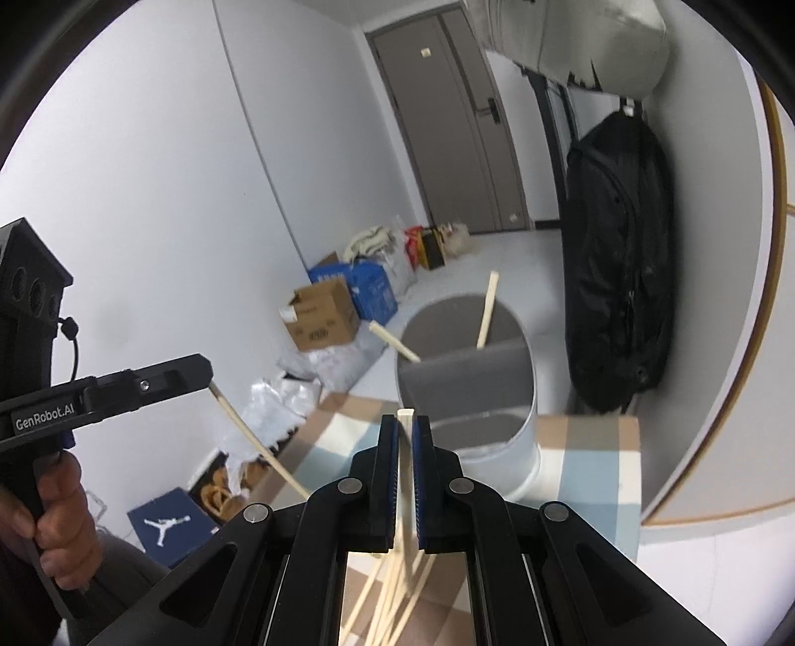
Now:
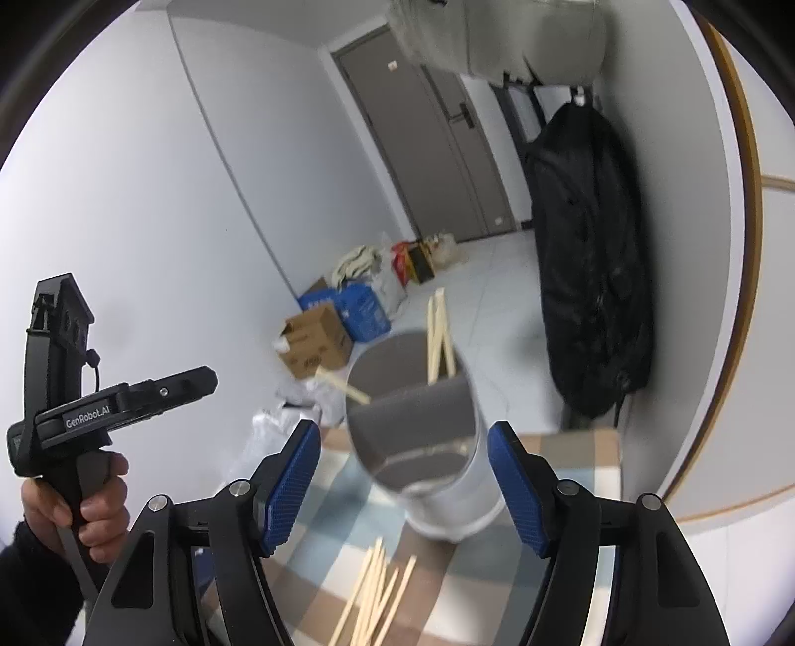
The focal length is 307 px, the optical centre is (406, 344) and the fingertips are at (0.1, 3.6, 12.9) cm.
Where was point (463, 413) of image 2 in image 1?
[520, 379]
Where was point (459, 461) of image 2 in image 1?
[511, 428]
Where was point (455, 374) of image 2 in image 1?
[513, 340]
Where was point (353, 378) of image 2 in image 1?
[405, 336]
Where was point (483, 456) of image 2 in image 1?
[532, 426]
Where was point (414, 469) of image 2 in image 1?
[463, 433]
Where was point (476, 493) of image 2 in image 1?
[520, 462]
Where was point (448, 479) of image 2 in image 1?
[497, 446]
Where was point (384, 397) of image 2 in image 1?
[435, 358]
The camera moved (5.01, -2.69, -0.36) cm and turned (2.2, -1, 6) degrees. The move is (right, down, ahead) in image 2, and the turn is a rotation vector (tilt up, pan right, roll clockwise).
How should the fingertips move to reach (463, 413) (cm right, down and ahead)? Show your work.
Match in image 1: (520, 379)
Lens distortion: small
With the camera's turn undone = (520, 379) rotated by (-2.2, 1, -6) degrees = (530, 379)
Disparity in x = 530 − 463 = 67 px
Pixels from centre = 530 − 406 = 124 px
Depth = (focal length × move right − pixels from centre × move ahead) ÷ disparity = (307 × 5.01 − 124 × (-0.36)) ÷ 67 = (1538.07 − (-44.64)) ÷ 67 = 1582.71 ÷ 67 = 23.6 cm
Right of the camera ≈ 4.5 cm
Down from the camera ≈ 5.4 cm
Offset = (right, down, depth) − fingertips = (4.5, 5.4, 23.6) − (0.1, 3.6, 12.9) = (4.4, 1.8, 10.7) cm
If I closed now, would that point be between the fingertips? no
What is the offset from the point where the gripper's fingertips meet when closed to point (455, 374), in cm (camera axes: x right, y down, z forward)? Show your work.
Match in image 1: (513, 340)
Lens distortion: small
With the camera's turn undone = (513, 340) rotated by (-2.2, 1, -6) degrees = (519, 340)
Disparity in x = 519 − 455 = 64 px
Pixels from centre = 519 − 406 = 113 px
Depth = (focal length × move right − pixels from centre × move ahead) ÷ disparity = (307 × 5.01 − 113 × (-0.36)) ÷ 64 = (1538.07 − (-40.68)) ÷ 64 = 1578.75 ÷ 64 = 24.7 cm
Right of the camera = (x − centre x) × depth ÷ focal length = (455 − 406) × 24.7 ÷ 307 = 3.9 cm
Down from the camera = (y − centre y) × depth ÷ focal length = (374 − 344) × 24.7 ÷ 307 = 2.4 cm
Offset = (right, down, depth) − fingertips = (3.9, 2.4, 24.7) − (0.1, 3.6, 12.9) = (3.8, -1.2, 11.8) cm
If I closed now, would that point be between the fingertips? no
